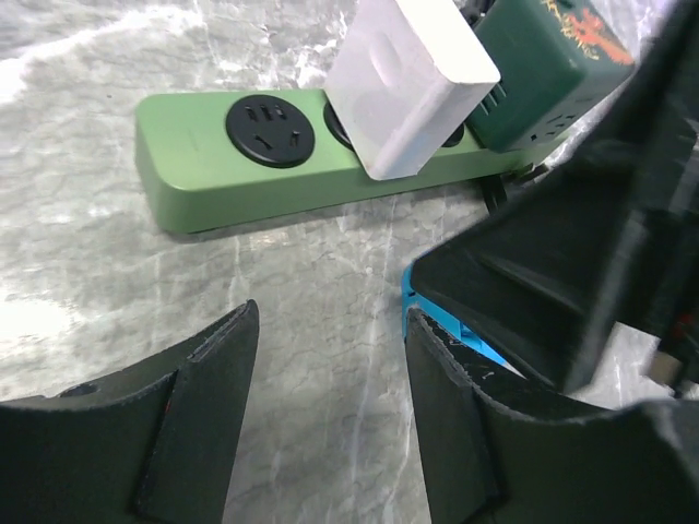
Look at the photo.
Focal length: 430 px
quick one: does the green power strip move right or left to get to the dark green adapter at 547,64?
right
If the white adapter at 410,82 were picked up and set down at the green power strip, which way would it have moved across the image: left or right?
left
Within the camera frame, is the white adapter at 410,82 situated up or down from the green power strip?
up
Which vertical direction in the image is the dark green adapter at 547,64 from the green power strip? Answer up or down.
up
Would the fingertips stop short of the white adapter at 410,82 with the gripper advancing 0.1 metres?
nope
